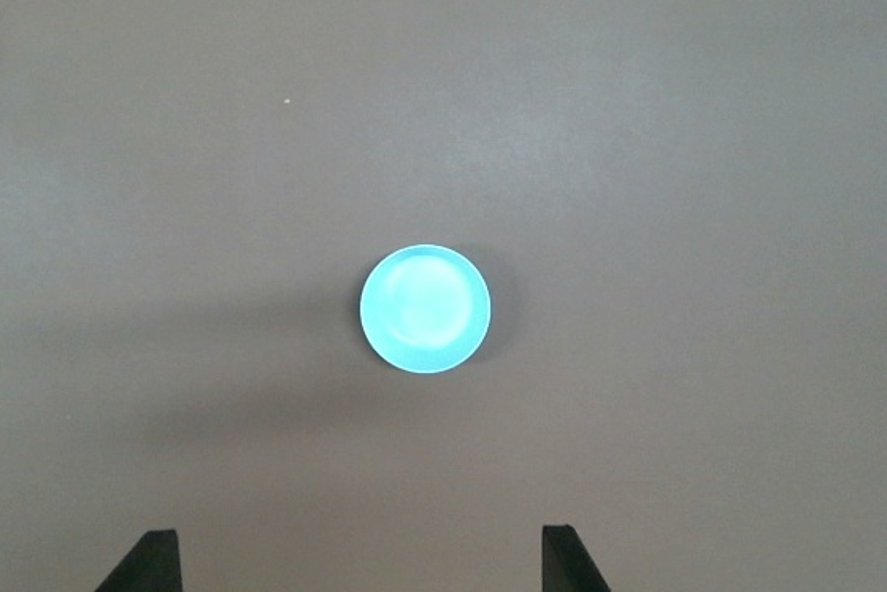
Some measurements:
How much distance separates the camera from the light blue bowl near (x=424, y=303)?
0.605 m
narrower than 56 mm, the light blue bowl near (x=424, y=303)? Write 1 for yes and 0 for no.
0
